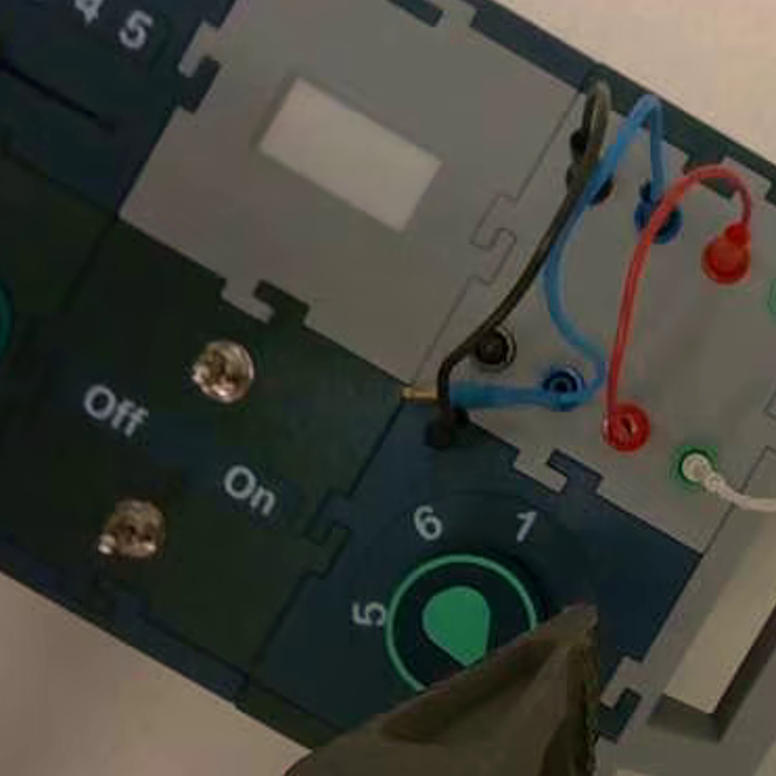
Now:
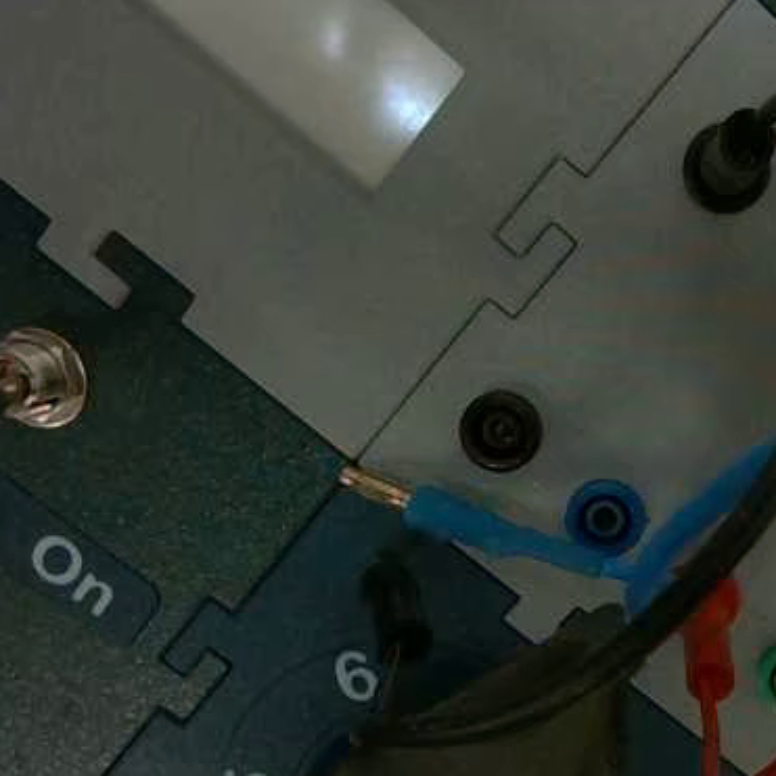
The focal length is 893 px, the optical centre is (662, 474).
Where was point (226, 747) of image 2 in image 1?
[352, 588]
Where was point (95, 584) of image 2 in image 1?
[263, 493]
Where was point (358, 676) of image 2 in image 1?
[429, 522]
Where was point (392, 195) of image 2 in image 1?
[411, 231]
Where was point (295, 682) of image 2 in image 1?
[391, 534]
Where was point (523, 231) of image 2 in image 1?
[486, 236]
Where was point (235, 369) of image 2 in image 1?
[336, 344]
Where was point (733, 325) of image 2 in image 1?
[611, 263]
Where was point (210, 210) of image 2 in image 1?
[314, 258]
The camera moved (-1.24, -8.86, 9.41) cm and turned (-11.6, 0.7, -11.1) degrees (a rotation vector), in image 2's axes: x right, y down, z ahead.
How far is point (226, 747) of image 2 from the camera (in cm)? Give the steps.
In image 1: (352, 588)
Lens distortion: small
Without the rotation = (352, 588) rotated by (11.6, -0.7, 11.1) degrees = (341, 344)
Disparity in y = 344 - 747 = -403 px
Pixels from centre = 344 - 474 = -130 px
Depth = (focal length * move down - pixels from centre * move ahead) / disparity = (893 * (-8.86) - (-130) * 9.41) / (-403) = (-7911.98 - (-1223.3)) / (-403) = -6688.68 / (-403) = 16.6 cm
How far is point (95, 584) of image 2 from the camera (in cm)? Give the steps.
In image 1: (263, 493)
Lens distortion: small
Without the rotation = (263, 493) rotated by (11.6, -0.7, 11.1) degrees = (261, 230)
Disparity in y = 230 - 584 = -354 px
Pixels from centre = 230 - 474 = -244 px
Depth = (focal length * move down - pixels from centre * move ahead) / disparity = (893 * (-8.86) - (-244) * 9.41) / (-354) = (-7911.98 - (-2296.04)) / (-354) = -5615.94 / (-354) = 15.9 cm
